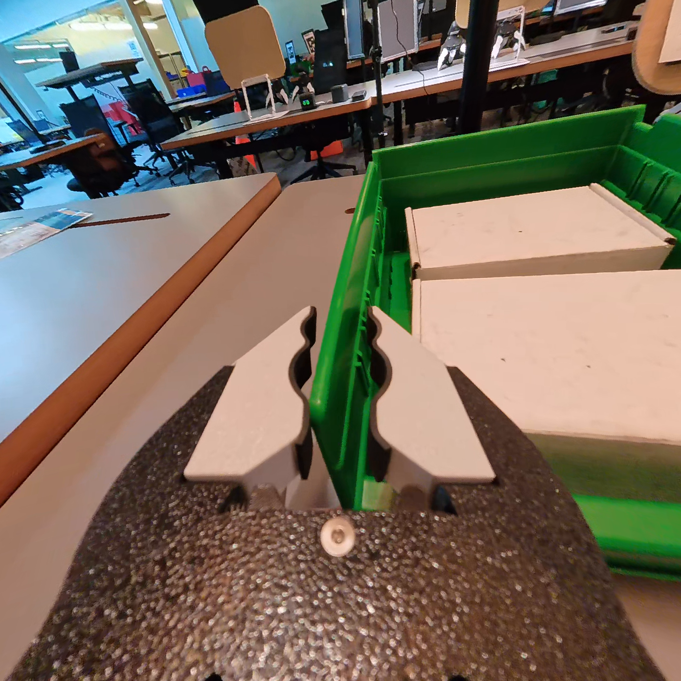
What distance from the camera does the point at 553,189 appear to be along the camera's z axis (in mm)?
278

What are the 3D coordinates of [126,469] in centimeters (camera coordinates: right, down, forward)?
(-4.8, 2.9, 6.4)

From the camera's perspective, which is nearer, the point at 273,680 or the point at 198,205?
the point at 273,680

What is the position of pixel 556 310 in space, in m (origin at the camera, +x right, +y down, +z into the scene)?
(0.120, -0.017, 0.159)

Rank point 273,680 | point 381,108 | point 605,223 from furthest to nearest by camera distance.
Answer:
point 381,108 → point 605,223 → point 273,680

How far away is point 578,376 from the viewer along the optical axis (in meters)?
0.129

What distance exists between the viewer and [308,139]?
156.4 cm

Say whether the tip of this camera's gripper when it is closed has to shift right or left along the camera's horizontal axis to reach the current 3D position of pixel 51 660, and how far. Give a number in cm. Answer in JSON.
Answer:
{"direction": "left", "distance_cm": 4.1}

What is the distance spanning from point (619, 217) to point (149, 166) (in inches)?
230.83

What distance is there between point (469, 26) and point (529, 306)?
27.64 inches

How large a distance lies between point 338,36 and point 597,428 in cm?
299.4

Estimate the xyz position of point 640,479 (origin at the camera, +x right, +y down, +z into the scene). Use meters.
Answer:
(0.124, 0.058, 0.119)

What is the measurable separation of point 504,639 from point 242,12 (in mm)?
1919

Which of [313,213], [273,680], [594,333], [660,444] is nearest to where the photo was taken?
[273,680]

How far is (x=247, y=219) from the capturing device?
47.0 centimetres

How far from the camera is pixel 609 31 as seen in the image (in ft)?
4.241

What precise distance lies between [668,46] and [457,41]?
1.680 meters

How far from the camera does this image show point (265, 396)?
0.084 metres

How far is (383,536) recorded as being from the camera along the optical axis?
50 mm

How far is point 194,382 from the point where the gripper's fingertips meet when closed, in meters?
0.163

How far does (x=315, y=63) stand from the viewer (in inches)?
91.32

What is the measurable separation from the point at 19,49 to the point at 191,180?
404.4cm

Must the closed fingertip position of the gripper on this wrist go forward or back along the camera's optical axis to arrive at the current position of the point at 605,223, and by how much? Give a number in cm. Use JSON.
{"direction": "forward", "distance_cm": 6.1}

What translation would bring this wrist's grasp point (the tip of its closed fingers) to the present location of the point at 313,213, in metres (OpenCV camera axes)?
(-0.044, -0.189, 0.306)

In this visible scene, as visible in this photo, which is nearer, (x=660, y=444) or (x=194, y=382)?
(x=660, y=444)

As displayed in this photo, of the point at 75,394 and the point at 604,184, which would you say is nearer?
the point at 75,394

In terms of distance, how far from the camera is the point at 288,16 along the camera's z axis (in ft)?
14.480
